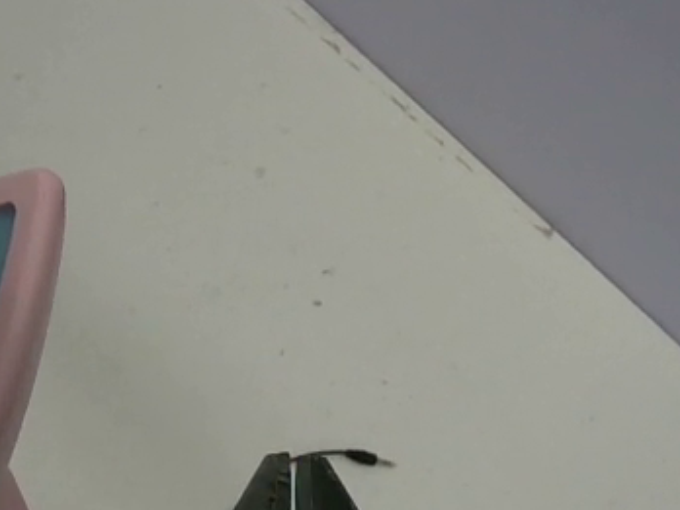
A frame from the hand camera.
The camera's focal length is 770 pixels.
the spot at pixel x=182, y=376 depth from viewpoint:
46.9 cm
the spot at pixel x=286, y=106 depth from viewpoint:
60.1 cm
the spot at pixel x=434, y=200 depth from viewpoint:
60.8 cm
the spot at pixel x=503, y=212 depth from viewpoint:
62.6 cm
